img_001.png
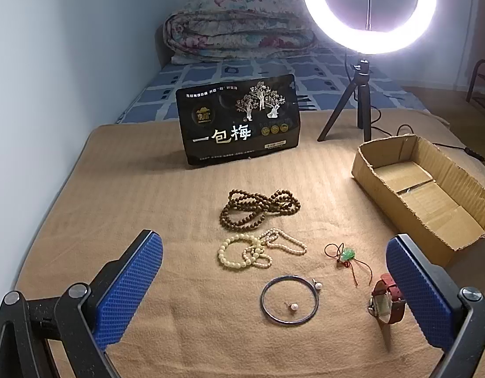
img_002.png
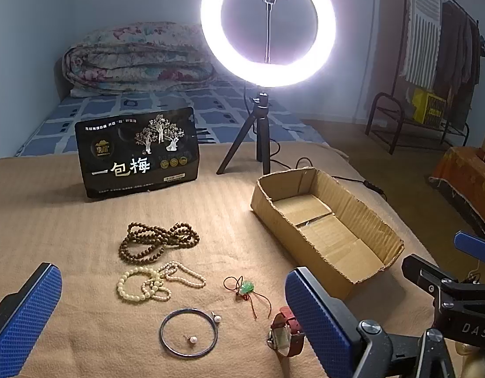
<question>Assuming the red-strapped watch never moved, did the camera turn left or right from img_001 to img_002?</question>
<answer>Right</answer>
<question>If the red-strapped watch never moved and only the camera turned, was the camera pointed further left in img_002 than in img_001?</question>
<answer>No</answer>
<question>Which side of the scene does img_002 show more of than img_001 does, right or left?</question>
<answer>Right</answer>
